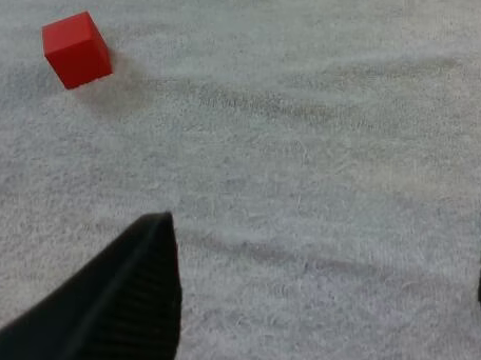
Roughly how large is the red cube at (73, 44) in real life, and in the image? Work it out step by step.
Actual size: about 5.5 cm
Opposite edges: (63, 19), (87, 81)
Size in pixels = sqrt((87 - 63)^2 + (81 - 19)^2) = 66 px
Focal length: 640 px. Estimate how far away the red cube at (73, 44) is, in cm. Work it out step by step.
Distance from the camera = focal length * actual size / size in pixels = 640 * 5.5 / 66 = 53.3 cm
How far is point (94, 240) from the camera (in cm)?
41.3
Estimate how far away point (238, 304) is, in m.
0.361
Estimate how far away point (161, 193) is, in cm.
42.8
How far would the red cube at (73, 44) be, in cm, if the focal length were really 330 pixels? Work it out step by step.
Distance from the camera = focal length * actual size / size in pixels = 330 * 5.5 / 66 = 27.5 cm
